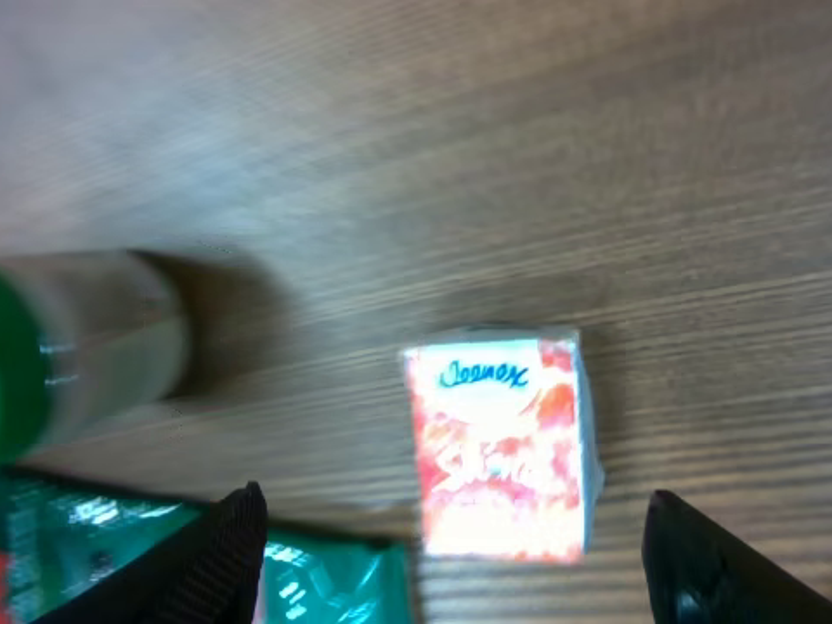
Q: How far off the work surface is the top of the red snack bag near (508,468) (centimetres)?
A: 3.5
